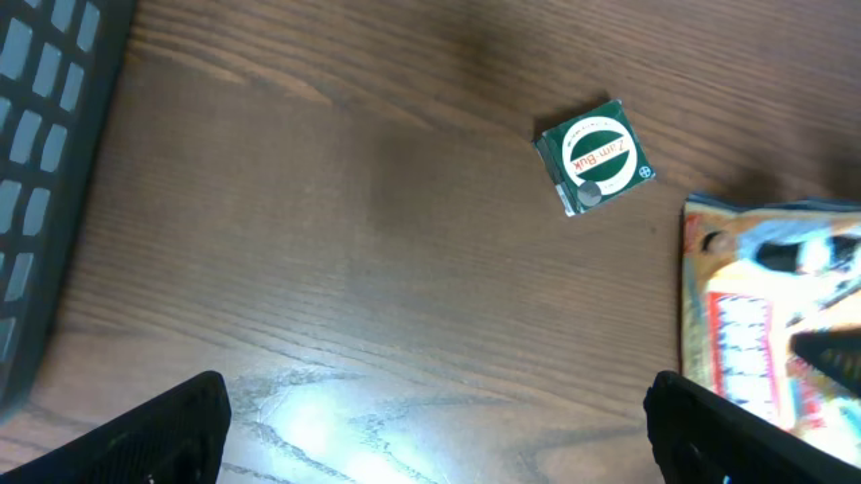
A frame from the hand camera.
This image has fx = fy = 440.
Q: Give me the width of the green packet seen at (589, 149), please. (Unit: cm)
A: Looks like 6.5 cm.
